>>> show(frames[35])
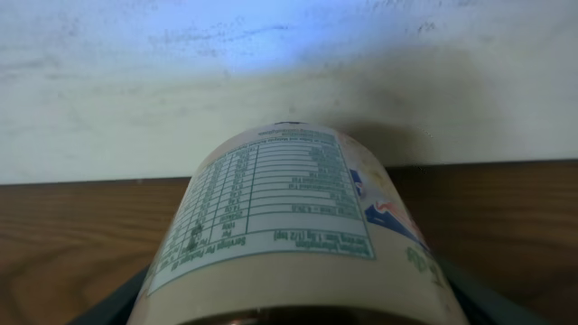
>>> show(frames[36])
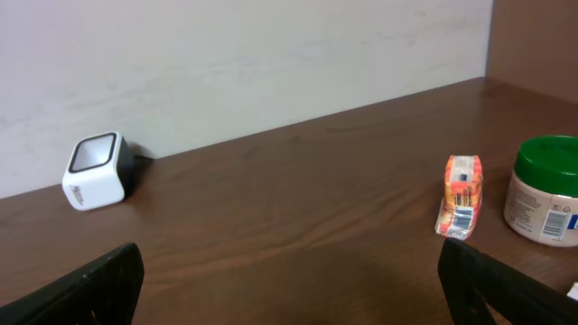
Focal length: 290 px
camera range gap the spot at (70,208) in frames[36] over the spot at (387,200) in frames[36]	13.0 cm.
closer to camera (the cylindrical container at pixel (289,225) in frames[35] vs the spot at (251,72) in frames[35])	The cylindrical container at pixel (289,225) in frames[35].
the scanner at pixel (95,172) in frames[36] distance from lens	45.9 cm.
